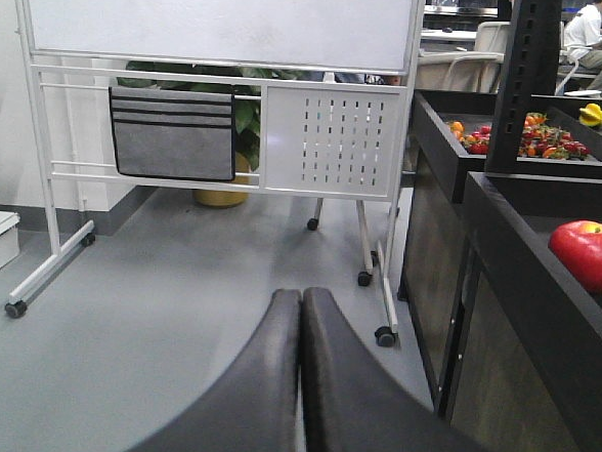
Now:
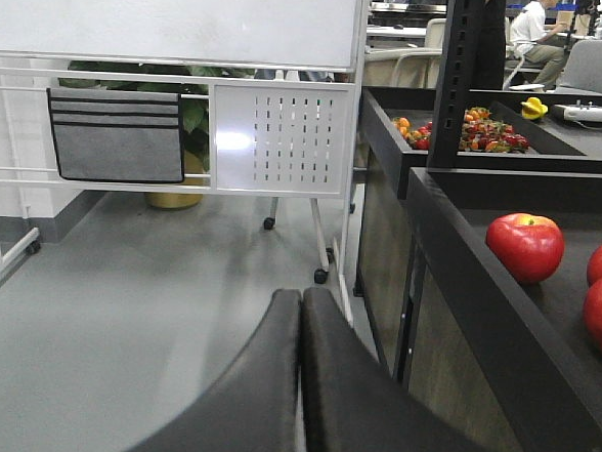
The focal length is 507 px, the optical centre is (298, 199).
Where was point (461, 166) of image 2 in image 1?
[520, 172]
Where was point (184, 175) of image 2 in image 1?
[235, 174]
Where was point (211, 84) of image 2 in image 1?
[264, 85]
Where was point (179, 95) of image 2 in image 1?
[233, 96]
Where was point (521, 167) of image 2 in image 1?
[582, 174]
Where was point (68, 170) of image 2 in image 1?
[125, 166]
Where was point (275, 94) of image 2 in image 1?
[326, 96]
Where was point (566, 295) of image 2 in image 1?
out of view
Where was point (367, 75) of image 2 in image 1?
[419, 78]
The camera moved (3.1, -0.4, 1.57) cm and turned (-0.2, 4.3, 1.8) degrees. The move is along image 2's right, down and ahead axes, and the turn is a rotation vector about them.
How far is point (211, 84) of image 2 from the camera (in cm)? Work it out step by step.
Match in image 1: (264, 85)
Lens distortion: small
Without the rotation = (264, 85) rotated by (0.2, -4.3, -1.8) degrees = (222, 84)
Parallax in x = 222 - 211 = 11 px
Pixels from centre = 222 - 298 = -76 px
Depth = (focal length * move right - pixels from centre * move ahead) / parallax = (507 * 3.1 - (-76) * 1.57) / 11 = (1571.7 - (-119.32)) / 11 = 1691.02 / 11 = 153.7 cm
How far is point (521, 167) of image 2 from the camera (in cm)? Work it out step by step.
Match in image 1: (582, 174)
Lens distortion: small
Without the rotation = (582, 174) rotated by (0.2, -4.3, -1.8) degrees = (533, 165)
Parallax in x = 533 - 521 = 12 px
Pixels from centre = 533 - 298 = 235 px
Depth = (focal length * move right - pixels from centre * move ahead) / parallax = (507 * 3.1 - 235 * 1.57) / 12 = (1571.7 - 368.95) / 12 = 1202.75 / 12 = 100.2 cm
